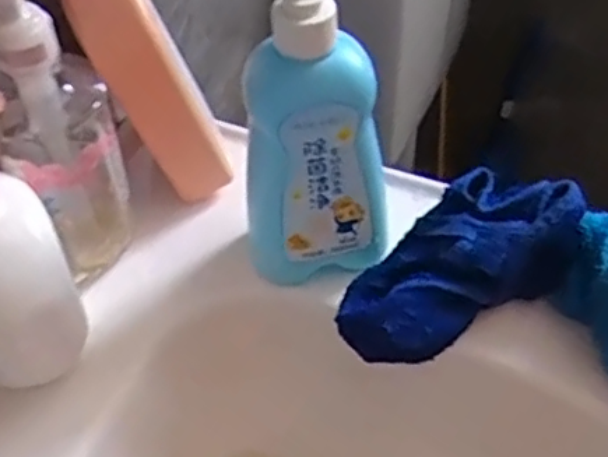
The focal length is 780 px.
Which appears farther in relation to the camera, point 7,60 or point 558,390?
point 558,390

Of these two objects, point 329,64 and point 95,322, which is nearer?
point 329,64

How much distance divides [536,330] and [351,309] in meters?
0.108

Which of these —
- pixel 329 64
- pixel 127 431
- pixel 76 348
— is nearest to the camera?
pixel 329 64

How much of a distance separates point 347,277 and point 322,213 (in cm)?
5.8

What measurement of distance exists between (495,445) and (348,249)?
5.57 inches

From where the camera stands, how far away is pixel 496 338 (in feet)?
1.466

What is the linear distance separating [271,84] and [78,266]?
18.4 cm

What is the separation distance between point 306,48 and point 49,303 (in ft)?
0.585

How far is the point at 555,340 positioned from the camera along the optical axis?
17.49 inches

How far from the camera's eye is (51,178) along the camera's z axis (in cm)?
41.2

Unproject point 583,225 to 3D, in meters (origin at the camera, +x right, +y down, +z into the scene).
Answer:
(0.155, -0.002, 0.438)

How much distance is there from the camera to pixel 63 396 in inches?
17.60

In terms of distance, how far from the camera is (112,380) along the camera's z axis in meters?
0.457

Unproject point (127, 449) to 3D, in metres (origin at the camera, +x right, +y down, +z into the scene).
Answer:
(-0.102, 0.128, 0.456)

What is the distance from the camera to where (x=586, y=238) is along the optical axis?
0.430 metres

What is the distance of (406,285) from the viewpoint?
0.426 m

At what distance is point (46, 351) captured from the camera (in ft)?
1.290

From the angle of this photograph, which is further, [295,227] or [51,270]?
[295,227]

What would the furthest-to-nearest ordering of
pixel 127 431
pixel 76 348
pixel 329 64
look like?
pixel 127 431, pixel 76 348, pixel 329 64

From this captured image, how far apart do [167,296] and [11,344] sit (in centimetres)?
11.4

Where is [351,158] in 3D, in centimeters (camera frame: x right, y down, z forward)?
(2.5, -3.7, 41.1)

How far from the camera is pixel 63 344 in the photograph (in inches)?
15.79
